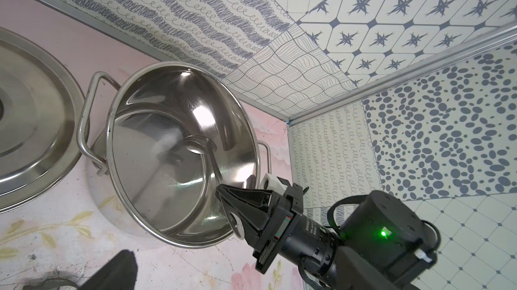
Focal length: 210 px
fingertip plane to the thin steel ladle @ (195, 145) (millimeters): 384
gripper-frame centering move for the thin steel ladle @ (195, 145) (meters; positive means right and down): [-0.10, 0.15]
